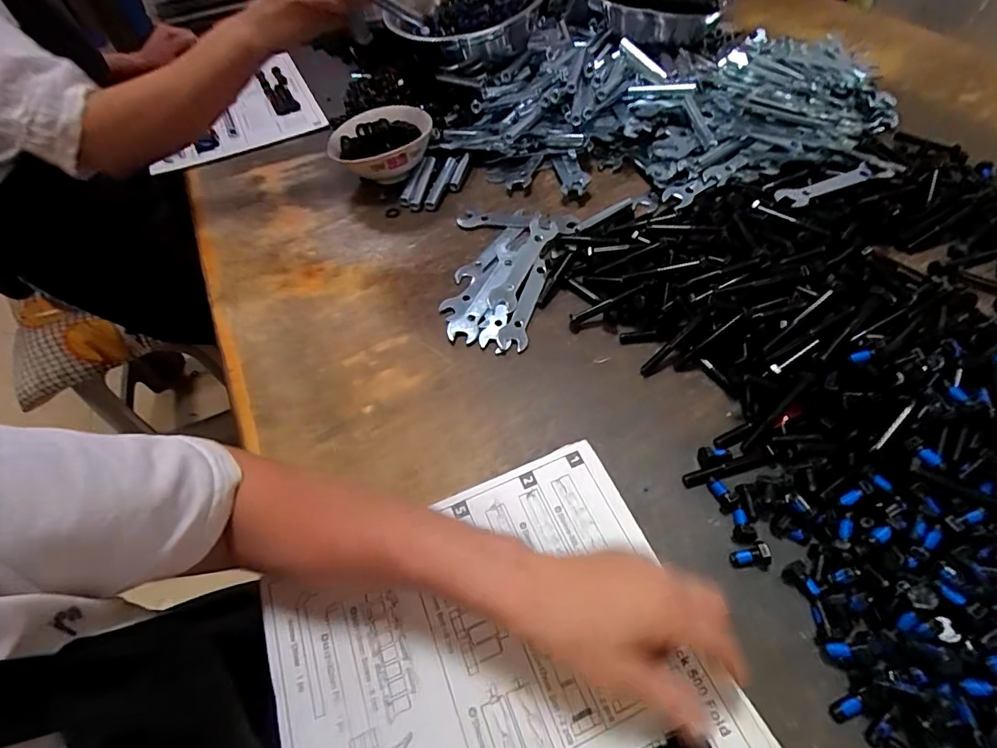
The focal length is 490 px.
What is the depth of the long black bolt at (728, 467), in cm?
40.4
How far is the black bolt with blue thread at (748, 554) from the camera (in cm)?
36.0
